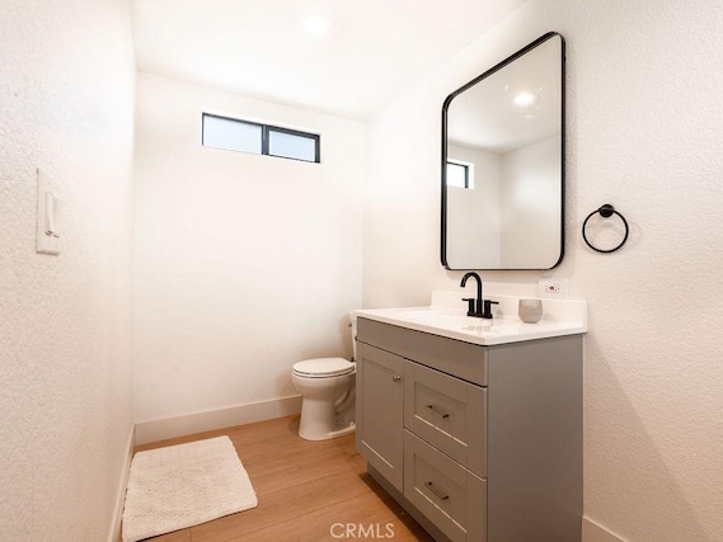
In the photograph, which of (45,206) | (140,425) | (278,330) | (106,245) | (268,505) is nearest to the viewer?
(45,206)

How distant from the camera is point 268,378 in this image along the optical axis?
2.96m

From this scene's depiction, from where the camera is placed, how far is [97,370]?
3.99 feet

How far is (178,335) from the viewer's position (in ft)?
8.76

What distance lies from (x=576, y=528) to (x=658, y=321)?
0.93 metres

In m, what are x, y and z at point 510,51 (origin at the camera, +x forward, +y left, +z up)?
(1.95, -0.78, 1.14)

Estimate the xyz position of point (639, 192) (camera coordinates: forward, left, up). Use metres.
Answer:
(1.42, -1.06, 0.30)

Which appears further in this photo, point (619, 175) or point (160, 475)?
point (160, 475)

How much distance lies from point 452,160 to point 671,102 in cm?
111

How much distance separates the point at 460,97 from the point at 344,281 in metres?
1.69

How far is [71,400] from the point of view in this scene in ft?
2.91

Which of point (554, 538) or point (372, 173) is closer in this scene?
point (554, 538)

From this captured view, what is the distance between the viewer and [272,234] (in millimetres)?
2978

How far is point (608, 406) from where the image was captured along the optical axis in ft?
4.92

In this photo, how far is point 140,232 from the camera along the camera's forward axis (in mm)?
2567

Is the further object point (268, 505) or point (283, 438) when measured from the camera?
point (283, 438)

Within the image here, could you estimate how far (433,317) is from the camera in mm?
1972

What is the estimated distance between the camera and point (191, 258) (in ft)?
8.90

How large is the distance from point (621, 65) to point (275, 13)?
5.45 feet

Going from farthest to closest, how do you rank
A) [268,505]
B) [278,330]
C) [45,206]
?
[278,330], [268,505], [45,206]

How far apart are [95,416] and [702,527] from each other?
6.56 ft

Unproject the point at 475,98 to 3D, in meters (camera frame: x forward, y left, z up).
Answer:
(2.14, -0.65, 0.98)

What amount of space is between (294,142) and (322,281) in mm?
1169
